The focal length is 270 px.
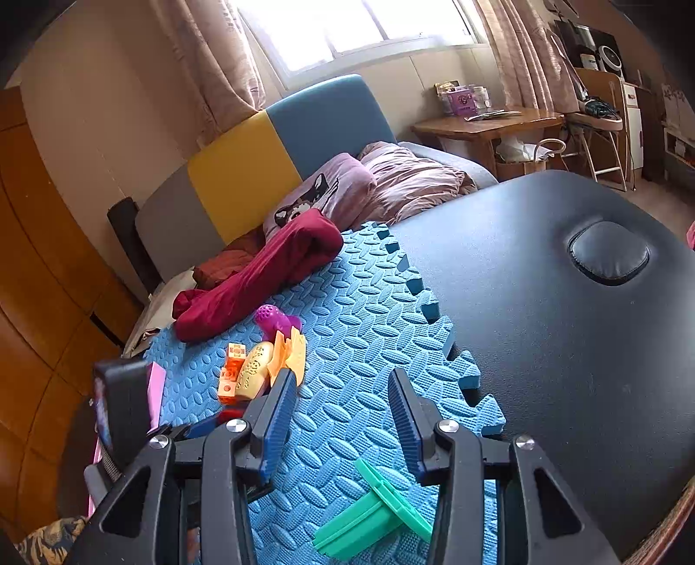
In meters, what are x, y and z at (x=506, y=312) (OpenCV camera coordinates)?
(0.163, 0.009, 0.227)

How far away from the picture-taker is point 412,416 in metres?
0.086

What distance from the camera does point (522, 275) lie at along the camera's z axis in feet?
0.819

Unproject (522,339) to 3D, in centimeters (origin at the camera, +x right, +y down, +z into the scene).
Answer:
(16.4, 3.2, 20.0)

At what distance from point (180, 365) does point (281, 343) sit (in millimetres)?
231

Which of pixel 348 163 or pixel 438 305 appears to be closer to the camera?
pixel 438 305

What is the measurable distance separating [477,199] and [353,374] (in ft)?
1.205

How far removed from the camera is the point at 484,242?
0.312 metres

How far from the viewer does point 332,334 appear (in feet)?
0.934

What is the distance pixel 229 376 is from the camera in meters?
0.269

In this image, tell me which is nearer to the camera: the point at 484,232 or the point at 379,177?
the point at 484,232

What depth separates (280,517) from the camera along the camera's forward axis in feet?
0.512

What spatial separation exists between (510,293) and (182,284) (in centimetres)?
87.3

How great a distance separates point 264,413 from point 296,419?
15.6cm

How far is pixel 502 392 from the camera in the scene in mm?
176

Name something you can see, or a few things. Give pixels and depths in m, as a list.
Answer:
- green peg (369, 517): 0.113 m

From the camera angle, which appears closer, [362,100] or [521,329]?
[521,329]

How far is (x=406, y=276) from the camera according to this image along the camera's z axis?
1.000 ft
